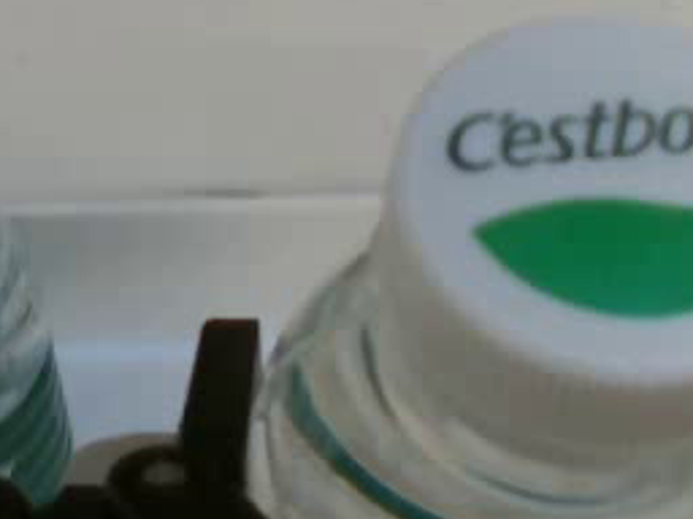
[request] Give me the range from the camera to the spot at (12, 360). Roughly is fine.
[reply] 16in
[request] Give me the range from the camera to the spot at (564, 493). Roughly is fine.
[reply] 5in
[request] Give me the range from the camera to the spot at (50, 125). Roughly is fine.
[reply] 24in
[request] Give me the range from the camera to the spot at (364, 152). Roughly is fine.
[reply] 24in
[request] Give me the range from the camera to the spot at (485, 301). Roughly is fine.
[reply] 5in
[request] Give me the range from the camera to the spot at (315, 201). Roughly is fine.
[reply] 19in
